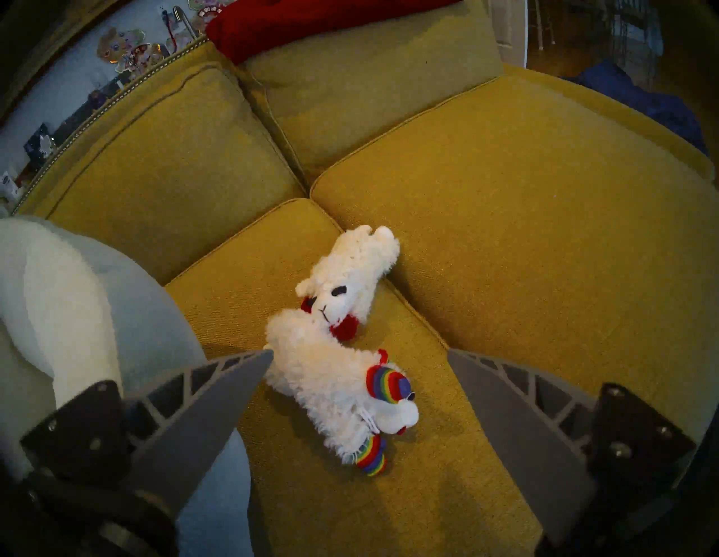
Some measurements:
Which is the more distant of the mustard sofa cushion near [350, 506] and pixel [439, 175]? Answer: pixel [439, 175]
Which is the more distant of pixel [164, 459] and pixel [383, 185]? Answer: pixel [383, 185]
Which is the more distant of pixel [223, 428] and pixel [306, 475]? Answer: pixel [306, 475]
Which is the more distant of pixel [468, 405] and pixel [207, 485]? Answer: pixel [468, 405]
